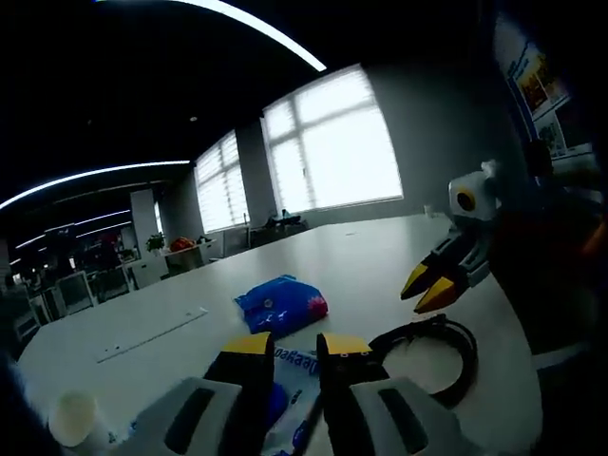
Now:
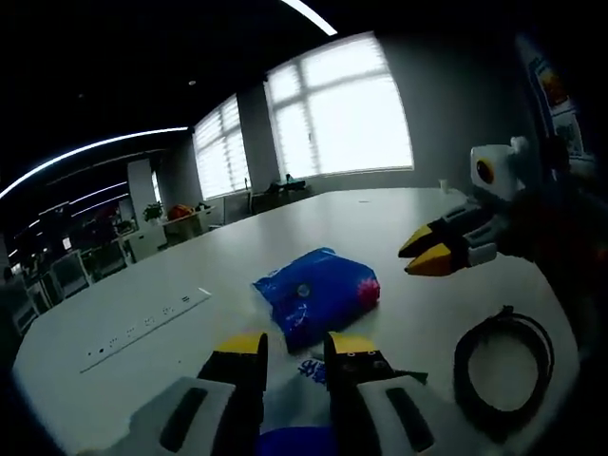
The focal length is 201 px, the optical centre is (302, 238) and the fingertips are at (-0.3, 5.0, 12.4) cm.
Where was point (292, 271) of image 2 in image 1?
[261, 289]
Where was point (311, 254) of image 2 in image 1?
[277, 279]
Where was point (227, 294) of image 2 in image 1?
[219, 311]
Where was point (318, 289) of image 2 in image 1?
[279, 302]
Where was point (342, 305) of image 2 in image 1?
[296, 315]
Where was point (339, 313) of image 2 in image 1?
[294, 321]
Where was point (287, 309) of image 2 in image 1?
[254, 315]
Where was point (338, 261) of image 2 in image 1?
[293, 283]
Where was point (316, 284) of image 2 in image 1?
[277, 299]
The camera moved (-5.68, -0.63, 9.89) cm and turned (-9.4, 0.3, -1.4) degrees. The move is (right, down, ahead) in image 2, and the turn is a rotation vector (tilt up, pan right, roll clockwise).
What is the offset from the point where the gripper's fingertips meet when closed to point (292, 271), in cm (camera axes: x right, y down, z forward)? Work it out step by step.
In image 1: (261, 289)
Lens distortion: small
With the camera's turn undone = (261, 289) rotated by (9.4, -0.3, 1.4) degrees = (260, 254)
Disparity in x = 260 - 292 = -32 px
Pixels from centre = 260 - 302 = -42 px
Depth = (focal length × move right - pixels from centre × move ahead) / disparity = (201 × (-5.68) - (-42) × 9.89) / (-32) = (-1141.68 - (-415.38)) / (-32) = -726.3 / (-32) = 22.7 cm
Right of the camera = (x - centre x) × depth / focal length = (292 - 302) × 22.7 / 201 = -1.1 cm
Down from the camera = (y - centre y) × depth / focal length = (271 - 238) × 22.7 / 201 = 3.7 cm
From the fingertips = (right, down, depth) - fingertips = (-1.1, 3.7, 22.7) - (-0.3, 5.0, 12.4) = (-0.8, -1.3, 10.3) cm
If I closed now, would that point be between the fingertips? no
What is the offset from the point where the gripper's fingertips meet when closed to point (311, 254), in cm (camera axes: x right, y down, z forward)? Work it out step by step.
In image 1: (277, 279)
Lens distortion: small
With the camera's turn undone = (277, 279) rotated by (9.4, -0.3, 1.4) degrees = (276, 245)
Disparity in x = 276 - 311 = -35 px
Pixels from centre = 276 - 302 = -26 px
Depth = (focal length × move right - pixels from centre × move ahead) / disparity = (201 × (-5.68) - (-26) × 9.89) / (-35) = (-1141.68 - (-257.14)) / (-35) = -884.54 / (-35) = 25.3 cm
Right of the camera = (x - centre x) × depth / focal length = (311 - 302) × 25.3 / 201 = 1.1 cm
Down from the camera = (y - centre y) × depth / focal length = (254 - 238) × 25.3 / 201 = 2.0 cm
From the fingertips = (right, down, depth) - fingertips = (1.1, 2.0, 25.3) - (-0.3, 5.0, 12.4) = (1.4, -3.0, 12.9) cm
If I closed now, would that point be between the fingertips? no
